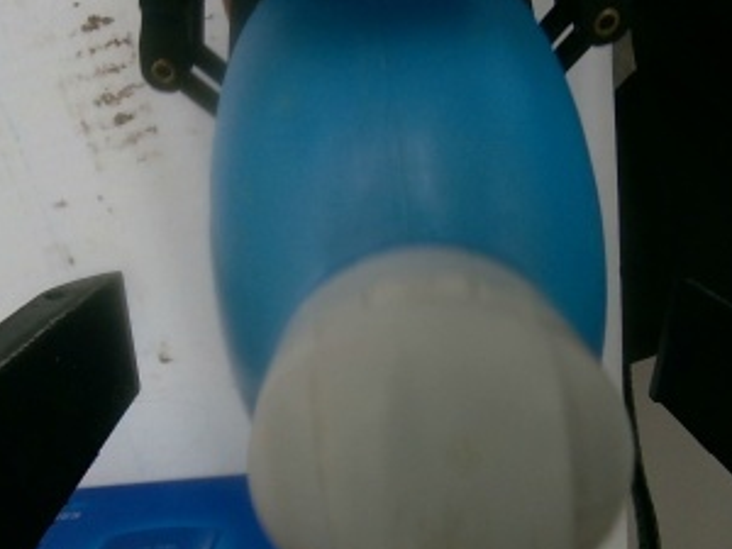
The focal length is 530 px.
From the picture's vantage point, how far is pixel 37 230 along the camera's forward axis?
283 mm

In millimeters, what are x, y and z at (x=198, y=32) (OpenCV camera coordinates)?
(-38, -54, 117)

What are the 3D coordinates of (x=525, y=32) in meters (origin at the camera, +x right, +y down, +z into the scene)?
(0.030, -0.045, 0.100)

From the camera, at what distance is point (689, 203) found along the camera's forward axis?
0.345 meters

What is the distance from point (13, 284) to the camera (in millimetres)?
294

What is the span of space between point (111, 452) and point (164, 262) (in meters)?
0.136

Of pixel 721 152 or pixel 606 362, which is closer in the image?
pixel 606 362

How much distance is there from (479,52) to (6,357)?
8.8 centimetres

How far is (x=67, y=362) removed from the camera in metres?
0.075

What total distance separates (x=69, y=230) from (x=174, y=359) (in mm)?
93

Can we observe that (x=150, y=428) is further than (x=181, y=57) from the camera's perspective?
Yes

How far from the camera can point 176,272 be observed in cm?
28.9

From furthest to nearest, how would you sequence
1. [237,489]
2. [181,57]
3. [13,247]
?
[237,489] > [13,247] > [181,57]

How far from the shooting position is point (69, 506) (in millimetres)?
320

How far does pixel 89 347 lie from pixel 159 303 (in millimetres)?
227

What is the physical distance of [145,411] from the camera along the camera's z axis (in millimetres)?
317

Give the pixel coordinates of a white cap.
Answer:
[440, 406]

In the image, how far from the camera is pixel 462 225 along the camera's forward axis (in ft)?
0.304
